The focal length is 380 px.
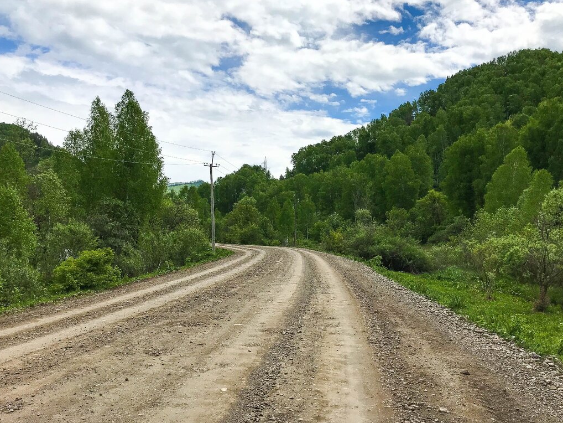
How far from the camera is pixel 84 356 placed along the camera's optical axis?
7.34m

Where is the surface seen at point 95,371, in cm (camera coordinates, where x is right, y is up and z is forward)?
(-324, -278, 655)

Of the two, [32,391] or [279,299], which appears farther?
[279,299]

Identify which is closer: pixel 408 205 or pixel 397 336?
pixel 397 336

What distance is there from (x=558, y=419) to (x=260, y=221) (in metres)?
68.7

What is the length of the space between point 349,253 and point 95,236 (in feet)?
86.4

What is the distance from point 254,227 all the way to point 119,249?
4354 cm

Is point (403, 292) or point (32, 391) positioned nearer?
point (32, 391)

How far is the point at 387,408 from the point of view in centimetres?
529

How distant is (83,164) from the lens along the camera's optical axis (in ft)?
106

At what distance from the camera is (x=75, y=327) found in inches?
381

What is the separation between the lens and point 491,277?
19075mm

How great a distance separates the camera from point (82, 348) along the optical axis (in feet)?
25.7

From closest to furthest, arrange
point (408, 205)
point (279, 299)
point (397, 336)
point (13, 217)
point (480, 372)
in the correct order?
1. point (480, 372)
2. point (397, 336)
3. point (279, 299)
4. point (13, 217)
5. point (408, 205)

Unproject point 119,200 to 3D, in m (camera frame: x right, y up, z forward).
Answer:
(-12.55, 0.81, 29.54)

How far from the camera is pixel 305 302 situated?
43.8 ft

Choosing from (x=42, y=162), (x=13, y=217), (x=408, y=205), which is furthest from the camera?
(x=408, y=205)

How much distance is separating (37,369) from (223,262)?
872 inches

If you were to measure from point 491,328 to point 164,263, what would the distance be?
23632mm

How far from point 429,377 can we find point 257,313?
5.91 m

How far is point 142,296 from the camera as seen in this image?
14336mm

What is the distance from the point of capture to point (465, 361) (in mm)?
7529

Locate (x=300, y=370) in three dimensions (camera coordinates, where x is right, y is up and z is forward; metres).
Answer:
(0.34, -2.87, 6.78)
